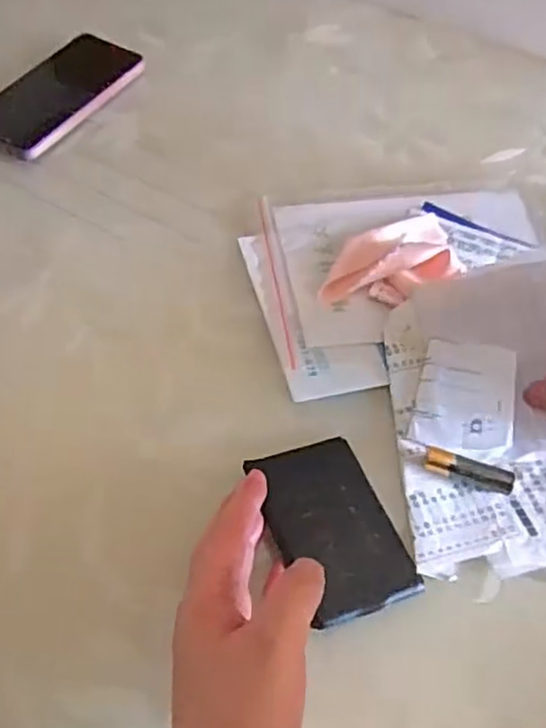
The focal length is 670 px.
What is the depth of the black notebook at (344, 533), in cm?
36.4
